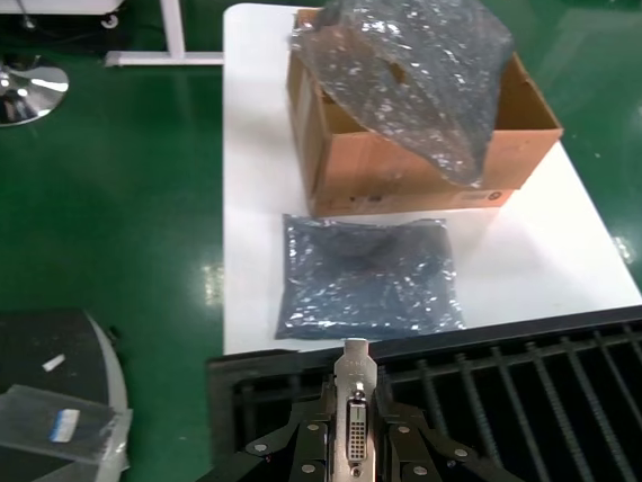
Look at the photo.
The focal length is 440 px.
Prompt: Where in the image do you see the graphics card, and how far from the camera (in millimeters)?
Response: I can't find the graphics card in this picture.

Prompt: Could you estimate how far the black container at <553, 378> is from the camera?
Response: Depth: 438 mm.

